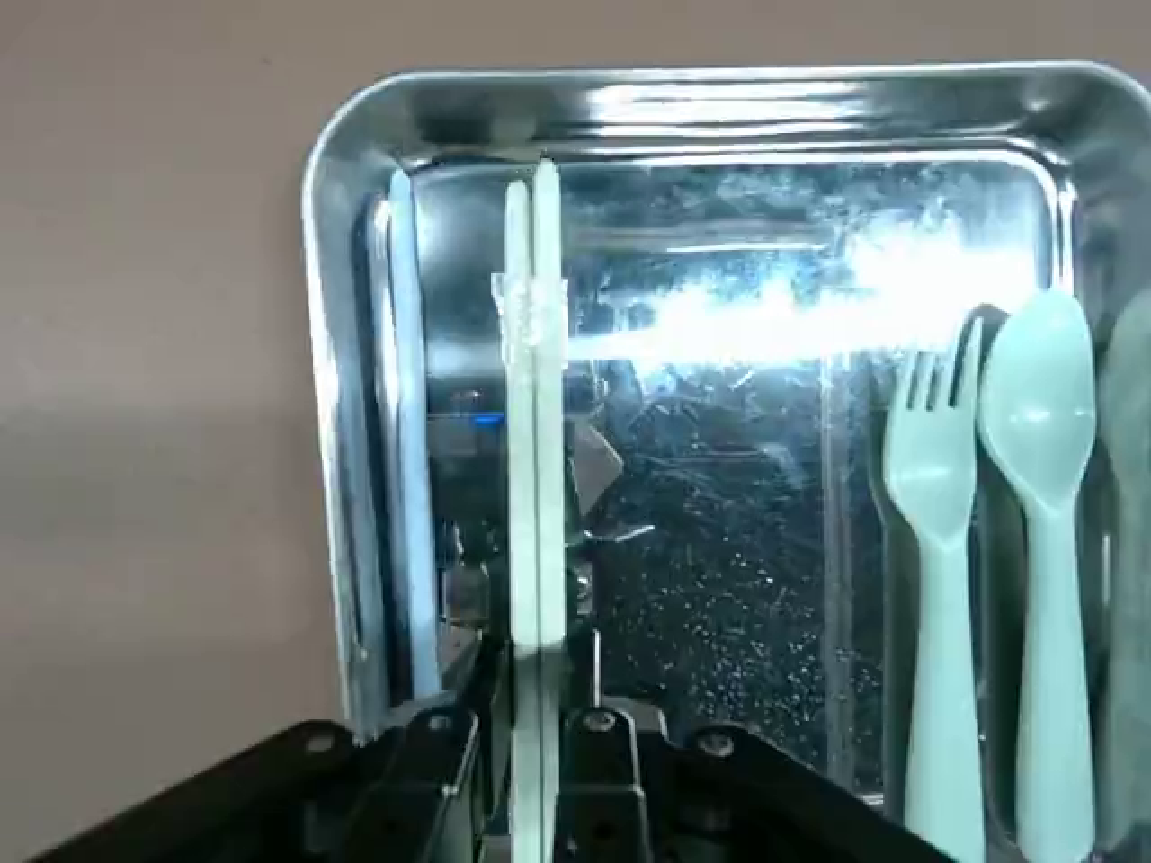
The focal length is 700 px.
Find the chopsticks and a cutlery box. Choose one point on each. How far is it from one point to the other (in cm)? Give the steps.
Chopsticks: at (535, 414), depth ≈ 15.8 cm
Cutlery box: at (333, 270), depth ≈ 16.2 cm
Difference across the image ≈ 5.8 cm
Depth difference = 16.2 - 15.8 = 0.4 cm
Total distance = sqrt(difference across the image^2 + depth difference^2) = sqrt(5.8^2 + 0.4^2) = 5.8 cm
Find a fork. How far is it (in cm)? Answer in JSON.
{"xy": [934, 576], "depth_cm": 18.3}
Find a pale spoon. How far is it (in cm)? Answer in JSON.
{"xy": [1042, 542], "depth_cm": 18.4}
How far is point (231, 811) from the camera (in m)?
0.088
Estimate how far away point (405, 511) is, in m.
0.174
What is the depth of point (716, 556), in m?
0.182
